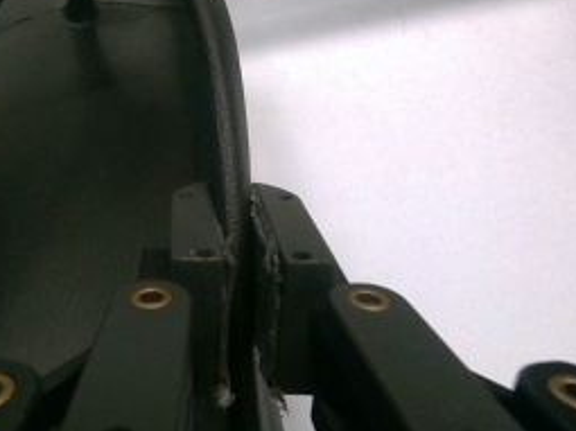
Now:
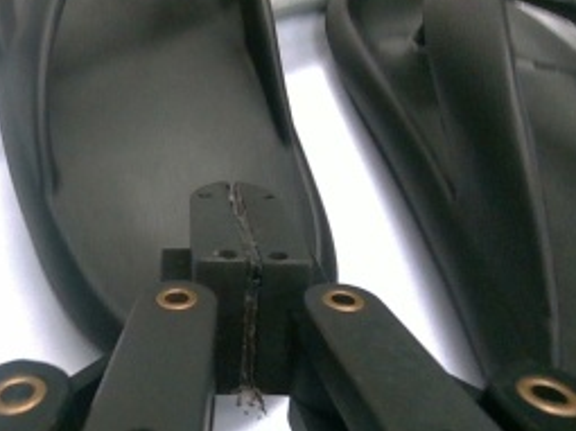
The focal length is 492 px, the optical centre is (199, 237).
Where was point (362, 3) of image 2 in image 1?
out of view
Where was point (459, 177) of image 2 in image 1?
out of view
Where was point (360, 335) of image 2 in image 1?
on the gripper
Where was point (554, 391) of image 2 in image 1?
on the gripper
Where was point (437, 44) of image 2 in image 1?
out of view
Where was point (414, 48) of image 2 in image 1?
out of view
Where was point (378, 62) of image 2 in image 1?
out of view
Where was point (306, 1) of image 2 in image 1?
out of view
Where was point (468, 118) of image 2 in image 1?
out of view
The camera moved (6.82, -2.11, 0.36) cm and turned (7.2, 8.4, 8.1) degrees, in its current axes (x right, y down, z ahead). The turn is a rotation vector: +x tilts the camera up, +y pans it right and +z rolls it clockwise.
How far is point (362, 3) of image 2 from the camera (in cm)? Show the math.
Match in image 1: out of view, so can't triangulate
Depth by eye ≈ 23.9 cm
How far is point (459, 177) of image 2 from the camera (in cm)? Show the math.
Match in image 1: out of view, so can't triangulate
Depth by eye ≈ 15.9 cm
